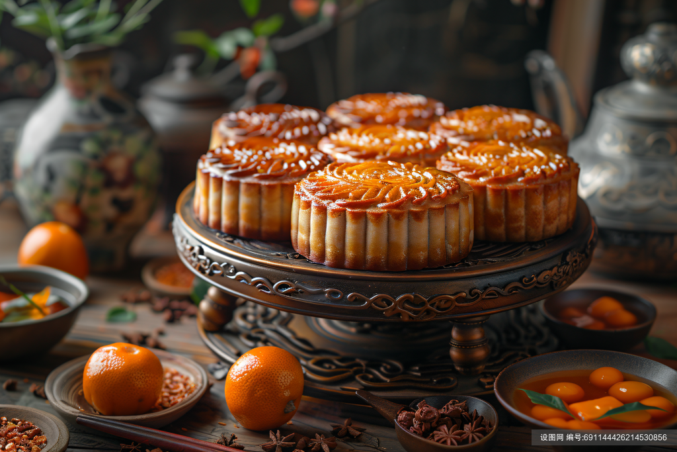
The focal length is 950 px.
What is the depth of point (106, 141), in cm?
69.5
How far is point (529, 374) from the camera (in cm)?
51.7
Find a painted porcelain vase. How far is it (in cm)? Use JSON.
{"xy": [87, 158], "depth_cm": 68.9}
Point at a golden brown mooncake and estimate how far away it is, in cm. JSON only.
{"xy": [382, 217], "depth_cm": 49.9}
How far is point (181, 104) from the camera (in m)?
0.786
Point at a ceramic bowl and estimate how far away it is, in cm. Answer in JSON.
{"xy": [77, 404], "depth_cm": 53.8}
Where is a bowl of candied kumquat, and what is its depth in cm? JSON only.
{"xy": [598, 318], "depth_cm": 61.9}
